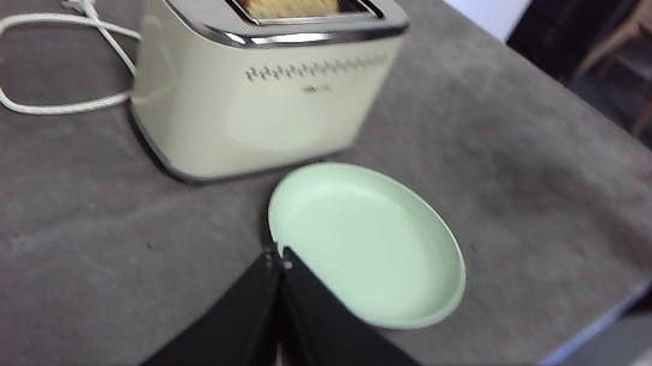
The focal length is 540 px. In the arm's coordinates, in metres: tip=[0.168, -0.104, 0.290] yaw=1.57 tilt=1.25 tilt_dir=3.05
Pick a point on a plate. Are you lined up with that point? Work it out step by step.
Plate: at (365, 245)
Going straight down, the gripper lands: below the picture
Error right in the picture ≈ 0.165 m
Error up in the picture ≈ 0.282 m
Picture right, in the arm's axes = (cos(yaw), sin(yaw)) = (cos(1.57), sin(1.57)) = (0.001, 1.000)
Picture up, in the arm's axes = (-sin(yaw), cos(yaw)) = (-1.000, 0.001)
Move = error right × picture right + error up × picture up = 0.165 × (0.001, 1.000) + 0.282 × (-1.000, 0.001) = (-0.282, 0.165) m
New position = tip + move = (0.168, -0.104) + (-0.282, 0.165) = (-0.114, 0.061) m
Length of the move = √((-0.282)² + 0.165²) = 0.327 m
Lined up (within 0.02 m)? 0.327 ≥ 0.02, so no
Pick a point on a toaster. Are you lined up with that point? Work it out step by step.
Toaster: at (263, 78)
Going straight down, the gripper lands: below the picture
Error right in the picture ≈ 0.026 m
Error up in the picture ≈ 0.325 m
Picture right, in the arm's axes = (cos(yaw), sin(yaw)) = (cos(1.57), sin(1.57)) = (0.001, 1.000)
Picture up, in the arm's axes = (-sin(yaw), cos(yaw)) = (-1.000, 0.001)
Move = error right × picture right + error up × picture up = 0.026 × (0.001, 1.000) + 0.325 × (-1.000, 0.001) = (-0.325, 0.026) m
New position = tip + move = (0.168, -0.104) + (-0.325, 0.026) = (-0.157, -0.078) m
Length of the move = √((-0.325)² + 0.026²) = 0.326 m
Lined up (within 0.02 m)? 0.326 ≥ 0.02, so no
